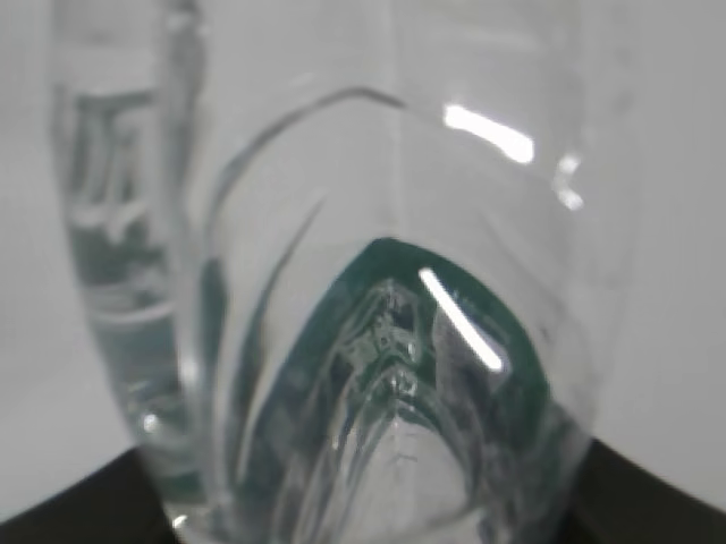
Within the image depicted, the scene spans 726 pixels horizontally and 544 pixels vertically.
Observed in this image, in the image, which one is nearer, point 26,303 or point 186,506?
point 186,506

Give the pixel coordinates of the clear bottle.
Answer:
(386, 339)

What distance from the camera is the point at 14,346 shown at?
0.247 meters

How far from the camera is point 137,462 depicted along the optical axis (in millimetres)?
76

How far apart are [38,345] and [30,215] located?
60 millimetres

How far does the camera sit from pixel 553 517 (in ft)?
0.224

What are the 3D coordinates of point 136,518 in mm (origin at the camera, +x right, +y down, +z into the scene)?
(-25, 30, 62)

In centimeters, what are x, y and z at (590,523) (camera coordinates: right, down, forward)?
(2.4, 3.0, 6.1)

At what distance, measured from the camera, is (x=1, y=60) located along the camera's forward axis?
8.97 inches

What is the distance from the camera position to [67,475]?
284 mm

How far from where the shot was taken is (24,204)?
245 mm

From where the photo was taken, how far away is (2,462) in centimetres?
24.5

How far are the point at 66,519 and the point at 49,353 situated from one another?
9.32 inches

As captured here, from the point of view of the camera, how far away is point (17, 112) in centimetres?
23.7

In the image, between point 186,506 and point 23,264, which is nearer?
point 186,506
